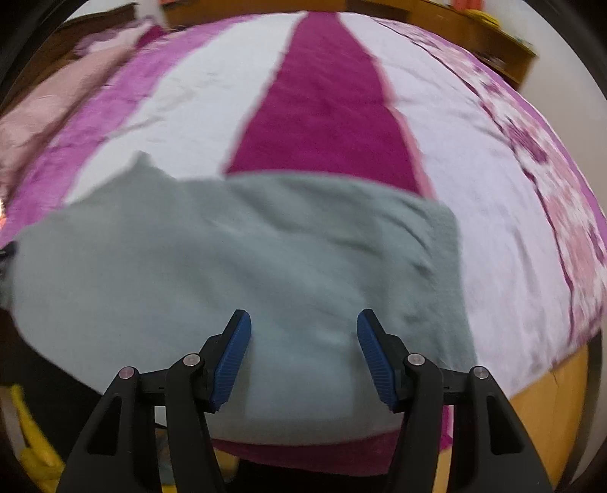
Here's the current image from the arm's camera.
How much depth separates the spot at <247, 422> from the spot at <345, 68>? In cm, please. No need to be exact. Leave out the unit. 18
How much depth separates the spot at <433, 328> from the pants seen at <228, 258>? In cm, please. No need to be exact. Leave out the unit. 3
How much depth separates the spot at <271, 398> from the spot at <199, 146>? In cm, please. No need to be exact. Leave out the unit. 9
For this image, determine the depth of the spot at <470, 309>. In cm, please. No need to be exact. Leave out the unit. 13
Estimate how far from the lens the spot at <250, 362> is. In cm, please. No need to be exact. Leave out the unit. 12
